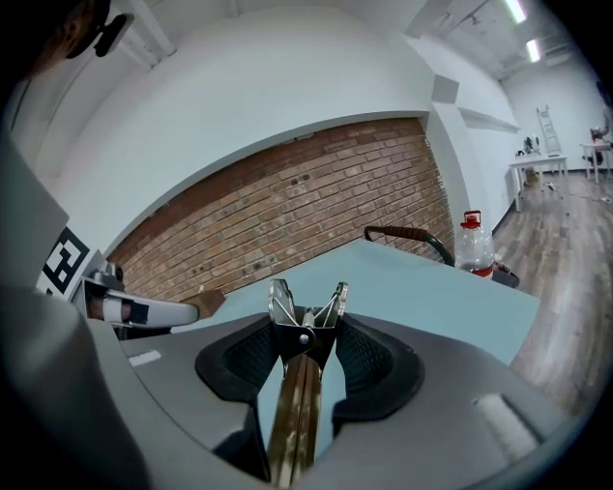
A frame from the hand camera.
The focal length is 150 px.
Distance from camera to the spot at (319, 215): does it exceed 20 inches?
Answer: yes
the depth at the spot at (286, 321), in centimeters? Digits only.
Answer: 8.2
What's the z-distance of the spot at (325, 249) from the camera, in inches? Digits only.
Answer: 32.4
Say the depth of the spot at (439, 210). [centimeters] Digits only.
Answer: 87.2
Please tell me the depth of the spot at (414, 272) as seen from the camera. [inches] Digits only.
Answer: 13.4
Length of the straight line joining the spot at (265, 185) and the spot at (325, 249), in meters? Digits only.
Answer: 0.491
